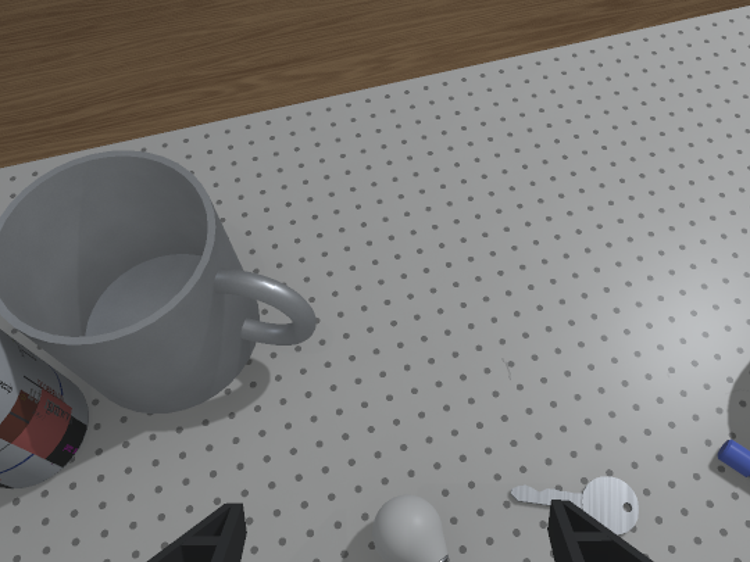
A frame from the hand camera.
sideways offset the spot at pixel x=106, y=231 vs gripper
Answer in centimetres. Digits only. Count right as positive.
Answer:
-13.6
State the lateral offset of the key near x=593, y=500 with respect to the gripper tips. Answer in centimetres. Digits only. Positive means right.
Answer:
8.5
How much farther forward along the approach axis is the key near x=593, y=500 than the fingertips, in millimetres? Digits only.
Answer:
105
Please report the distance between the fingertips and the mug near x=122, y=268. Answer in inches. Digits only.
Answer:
9.6
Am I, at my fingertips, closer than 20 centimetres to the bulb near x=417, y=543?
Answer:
Yes
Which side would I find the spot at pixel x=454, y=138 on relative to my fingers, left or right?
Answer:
right
